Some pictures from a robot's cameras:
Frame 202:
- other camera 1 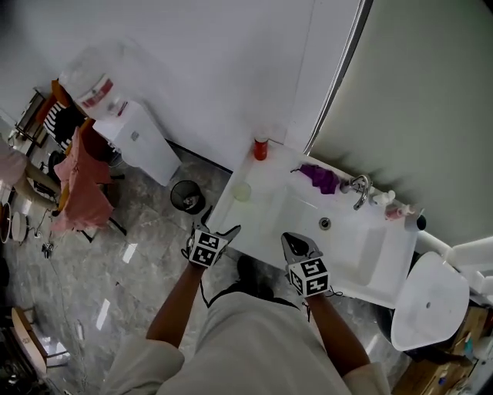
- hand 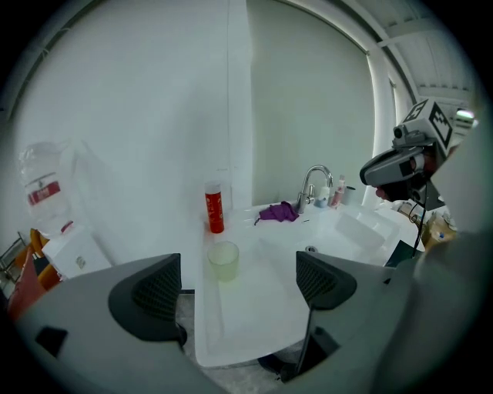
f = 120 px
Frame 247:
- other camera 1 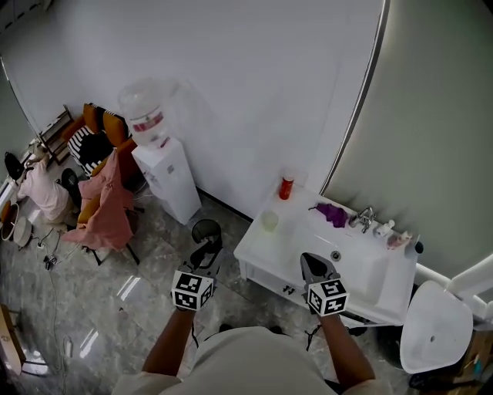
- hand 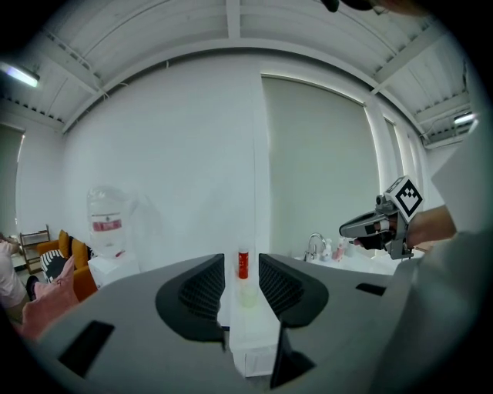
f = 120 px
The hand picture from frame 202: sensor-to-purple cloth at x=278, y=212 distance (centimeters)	53.4
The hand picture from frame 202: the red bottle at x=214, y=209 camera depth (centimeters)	42.0
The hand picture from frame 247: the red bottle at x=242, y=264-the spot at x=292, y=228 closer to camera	red bottle at x=242, y=264
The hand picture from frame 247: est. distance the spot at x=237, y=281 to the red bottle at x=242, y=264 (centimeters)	11.2
